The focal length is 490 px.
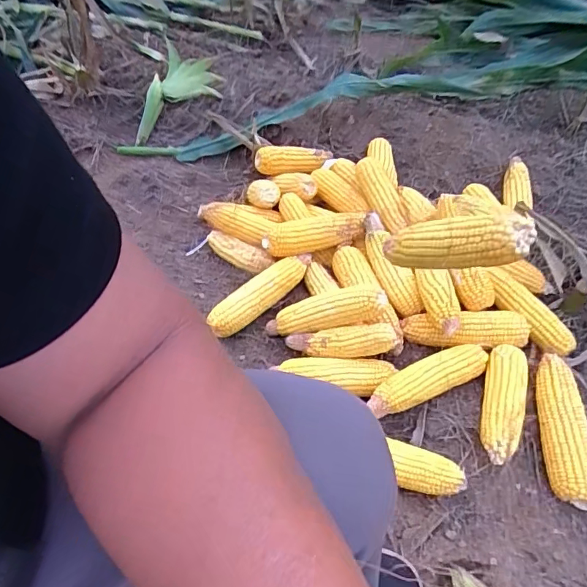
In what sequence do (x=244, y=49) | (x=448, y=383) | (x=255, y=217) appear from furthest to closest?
1. (x=244, y=49)
2. (x=255, y=217)
3. (x=448, y=383)

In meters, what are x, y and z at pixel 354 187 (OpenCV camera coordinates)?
(0.124, -0.217, 1.001)

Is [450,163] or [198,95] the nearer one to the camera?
[450,163]

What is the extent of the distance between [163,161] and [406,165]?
1.994 feet

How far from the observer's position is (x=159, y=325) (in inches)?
9.10

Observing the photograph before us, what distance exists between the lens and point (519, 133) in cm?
121.4

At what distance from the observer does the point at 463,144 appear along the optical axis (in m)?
1.144

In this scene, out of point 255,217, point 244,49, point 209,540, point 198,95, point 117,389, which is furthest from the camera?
point 244,49

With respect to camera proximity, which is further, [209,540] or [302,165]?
[302,165]

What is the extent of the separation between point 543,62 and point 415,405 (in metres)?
1.096

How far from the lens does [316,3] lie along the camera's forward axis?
205.0 cm

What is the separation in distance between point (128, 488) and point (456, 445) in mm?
590

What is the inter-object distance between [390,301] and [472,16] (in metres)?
1.089

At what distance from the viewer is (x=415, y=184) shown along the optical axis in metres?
1.065

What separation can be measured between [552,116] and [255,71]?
32.41 inches

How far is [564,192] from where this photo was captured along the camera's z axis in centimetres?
102.8

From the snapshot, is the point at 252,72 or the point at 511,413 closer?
the point at 511,413

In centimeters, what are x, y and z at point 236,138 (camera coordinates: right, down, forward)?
(-13.9, -37.6, 119.3)

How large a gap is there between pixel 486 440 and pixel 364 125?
2.612ft

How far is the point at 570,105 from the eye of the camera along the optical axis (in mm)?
1264

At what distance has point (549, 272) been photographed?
92.3cm

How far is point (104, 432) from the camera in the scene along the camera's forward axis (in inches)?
8.70

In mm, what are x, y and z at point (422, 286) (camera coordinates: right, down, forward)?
(208, -11, 791)
